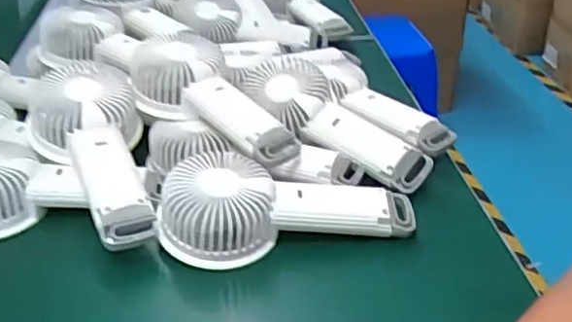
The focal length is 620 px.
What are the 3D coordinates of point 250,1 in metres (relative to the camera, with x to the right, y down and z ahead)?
(-0.043, -0.191, 0.748)

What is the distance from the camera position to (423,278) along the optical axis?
42.6 cm

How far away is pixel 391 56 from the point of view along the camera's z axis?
1.411 metres

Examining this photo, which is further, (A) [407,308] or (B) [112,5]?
(B) [112,5]

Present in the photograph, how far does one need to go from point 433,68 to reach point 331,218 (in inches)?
44.80

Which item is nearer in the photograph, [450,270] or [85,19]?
[450,270]

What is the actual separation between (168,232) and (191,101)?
0.123m

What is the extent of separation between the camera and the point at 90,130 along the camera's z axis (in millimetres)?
465

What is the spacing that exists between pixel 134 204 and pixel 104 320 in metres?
0.079

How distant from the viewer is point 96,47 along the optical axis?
1.962 feet

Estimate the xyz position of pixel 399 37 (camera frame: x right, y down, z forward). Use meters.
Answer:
(0.258, -0.280, 1.417)

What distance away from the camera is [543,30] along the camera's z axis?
2.304 m

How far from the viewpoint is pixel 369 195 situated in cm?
45.7

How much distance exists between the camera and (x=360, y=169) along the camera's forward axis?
0.498 m

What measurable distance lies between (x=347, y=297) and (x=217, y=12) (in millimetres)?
391

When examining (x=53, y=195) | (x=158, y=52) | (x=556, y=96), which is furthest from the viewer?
(x=556, y=96)

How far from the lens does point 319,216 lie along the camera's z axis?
0.438m

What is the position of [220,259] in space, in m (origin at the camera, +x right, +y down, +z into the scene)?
(-0.044, 0.067, 0.426)

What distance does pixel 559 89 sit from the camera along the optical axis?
215.8 centimetres

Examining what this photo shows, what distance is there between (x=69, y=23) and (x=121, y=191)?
24.7 centimetres

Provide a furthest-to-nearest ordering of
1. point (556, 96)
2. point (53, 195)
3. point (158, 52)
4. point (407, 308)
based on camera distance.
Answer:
point (556, 96), point (158, 52), point (53, 195), point (407, 308)

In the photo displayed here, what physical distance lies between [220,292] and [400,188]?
0.548 feet
